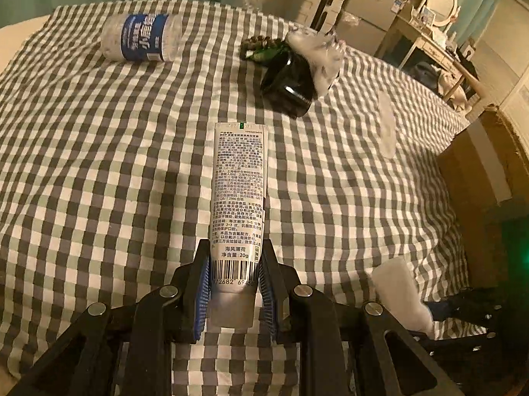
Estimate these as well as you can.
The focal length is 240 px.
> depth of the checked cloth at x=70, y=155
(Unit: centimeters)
~17.0cm
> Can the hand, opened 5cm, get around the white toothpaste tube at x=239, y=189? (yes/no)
Yes
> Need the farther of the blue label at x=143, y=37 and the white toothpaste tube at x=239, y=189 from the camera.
The blue label
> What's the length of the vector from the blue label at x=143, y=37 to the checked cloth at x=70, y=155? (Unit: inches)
~5.6in
